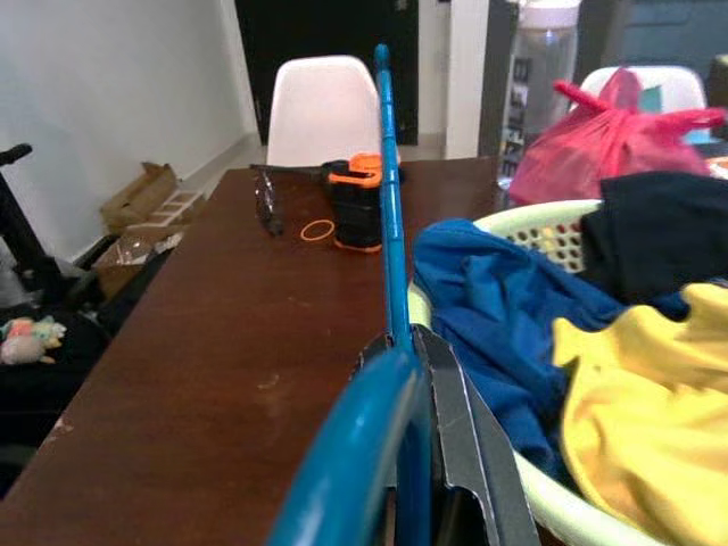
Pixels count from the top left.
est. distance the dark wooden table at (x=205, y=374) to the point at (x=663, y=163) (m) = 0.457
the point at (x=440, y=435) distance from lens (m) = 0.073
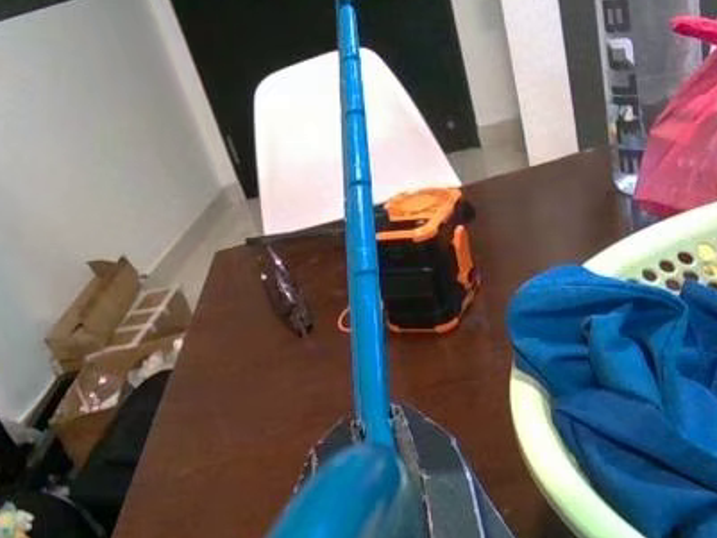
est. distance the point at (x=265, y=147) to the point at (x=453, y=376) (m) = 0.852
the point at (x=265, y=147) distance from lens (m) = 1.232
